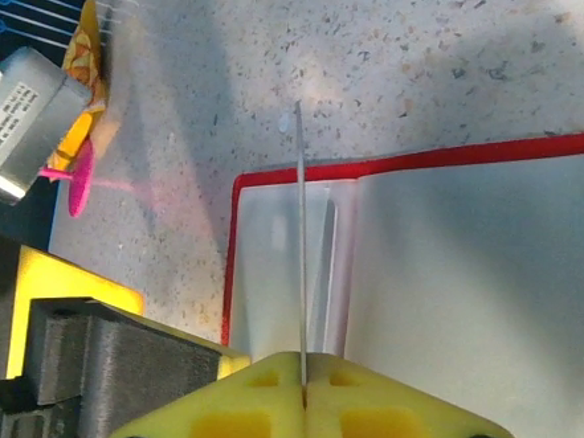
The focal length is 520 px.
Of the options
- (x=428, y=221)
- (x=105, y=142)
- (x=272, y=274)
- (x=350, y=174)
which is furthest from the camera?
(x=105, y=142)

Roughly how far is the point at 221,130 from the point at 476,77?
5.57 inches

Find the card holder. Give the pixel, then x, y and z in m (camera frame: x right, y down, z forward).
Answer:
(484, 305), at (0.042, 0.019, 0.115)

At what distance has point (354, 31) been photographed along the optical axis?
0.553 ft

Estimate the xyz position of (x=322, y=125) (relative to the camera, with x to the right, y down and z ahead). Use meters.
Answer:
(0.010, -0.032, 0.176)

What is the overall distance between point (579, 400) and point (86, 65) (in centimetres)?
46.7

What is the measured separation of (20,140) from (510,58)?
0.437 ft

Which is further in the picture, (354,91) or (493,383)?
(354,91)

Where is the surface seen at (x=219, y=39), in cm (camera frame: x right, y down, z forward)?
(-3.8, -9.3, 26.3)

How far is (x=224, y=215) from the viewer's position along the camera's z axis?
228mm

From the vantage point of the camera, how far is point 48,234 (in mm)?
631

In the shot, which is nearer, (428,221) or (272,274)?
(428,221)

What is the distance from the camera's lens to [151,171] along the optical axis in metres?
0.32

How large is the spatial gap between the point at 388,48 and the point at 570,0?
5.6 centimetres

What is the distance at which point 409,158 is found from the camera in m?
0.14

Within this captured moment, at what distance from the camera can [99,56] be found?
50.7cm

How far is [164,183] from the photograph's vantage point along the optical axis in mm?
297

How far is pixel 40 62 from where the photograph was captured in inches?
5.89
